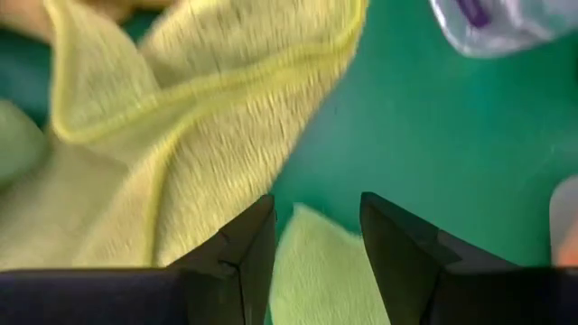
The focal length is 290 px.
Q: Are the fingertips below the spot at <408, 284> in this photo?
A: No
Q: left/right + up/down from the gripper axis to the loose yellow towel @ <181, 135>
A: 5.1 cm to the left / 2.5 cm up
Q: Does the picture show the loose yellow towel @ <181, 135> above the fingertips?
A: Yes
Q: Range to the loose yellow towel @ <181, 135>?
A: Roughly 11.4 cm
